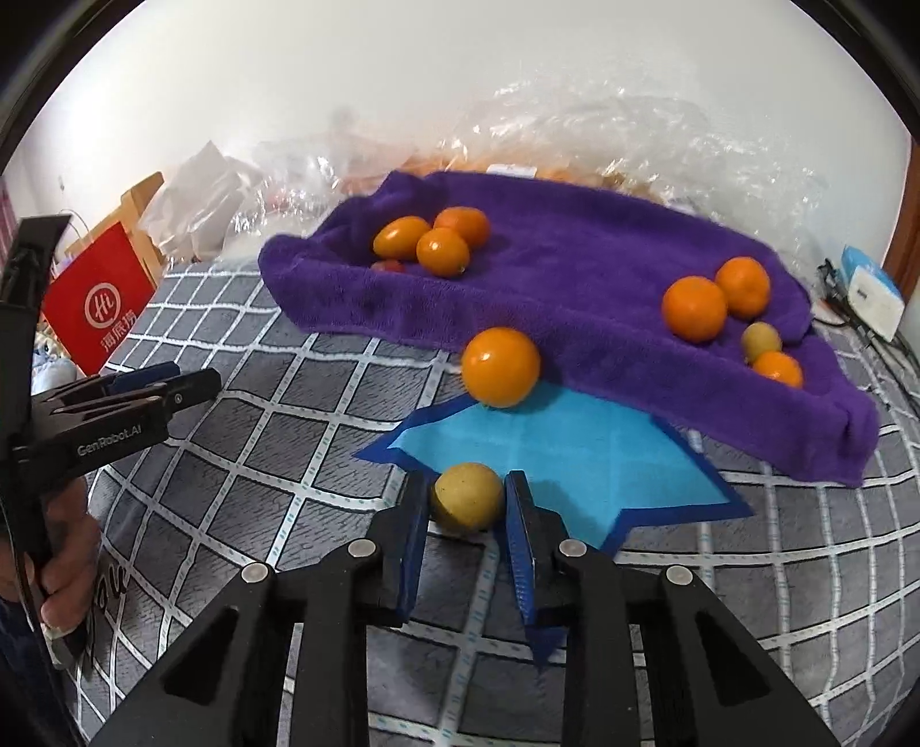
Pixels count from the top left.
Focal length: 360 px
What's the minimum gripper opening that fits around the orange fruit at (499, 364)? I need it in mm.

It measures about 32 millimetres.

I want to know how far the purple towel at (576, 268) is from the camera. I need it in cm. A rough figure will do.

Roughly 23 centimetres from the viewpoint.

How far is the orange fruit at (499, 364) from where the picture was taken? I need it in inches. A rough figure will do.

It's about 5 inches away.

